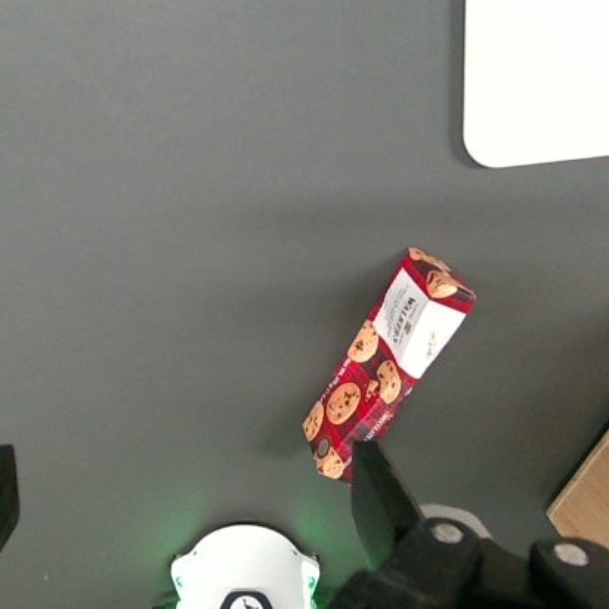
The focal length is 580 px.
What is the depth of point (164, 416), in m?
0.661
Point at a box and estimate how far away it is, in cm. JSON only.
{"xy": [427, 302], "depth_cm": 51.8}
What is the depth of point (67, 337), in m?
0.629
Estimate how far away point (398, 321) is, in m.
0.561
